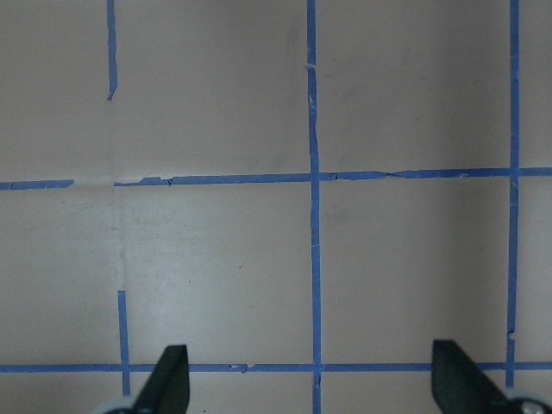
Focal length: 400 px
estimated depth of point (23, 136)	504 millimeters
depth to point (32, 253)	515 millimeters
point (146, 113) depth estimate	494 millimeters
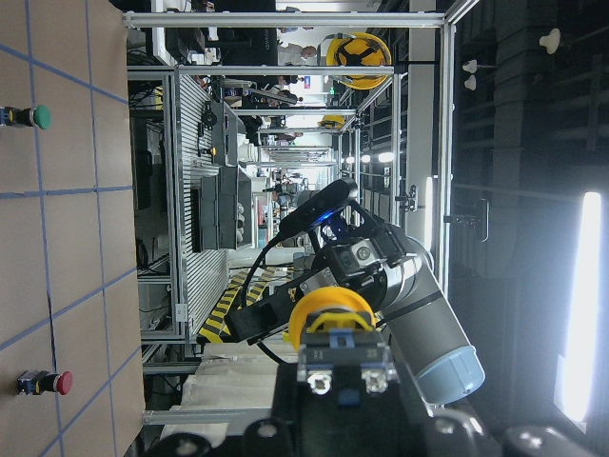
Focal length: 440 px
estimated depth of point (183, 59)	2047 millimeters
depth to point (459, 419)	110 millimeters
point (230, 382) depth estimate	2852 millimeters
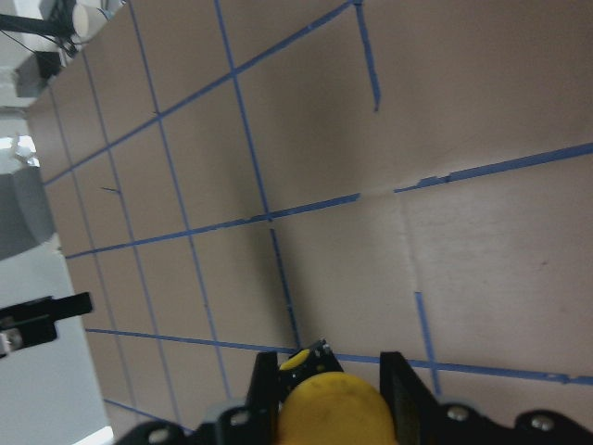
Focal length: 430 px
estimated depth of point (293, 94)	625 millimeters
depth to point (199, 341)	952 millimeters
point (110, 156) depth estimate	1027 millimeters
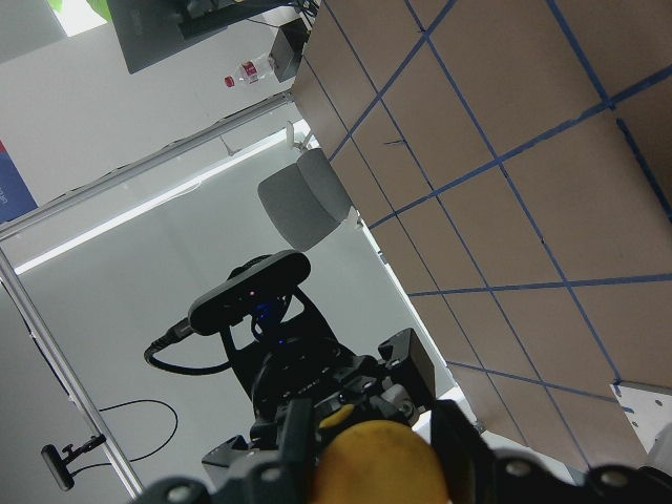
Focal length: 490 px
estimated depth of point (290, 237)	2404 millimeters
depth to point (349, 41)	1025 millimeters
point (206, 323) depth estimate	312 millimeters
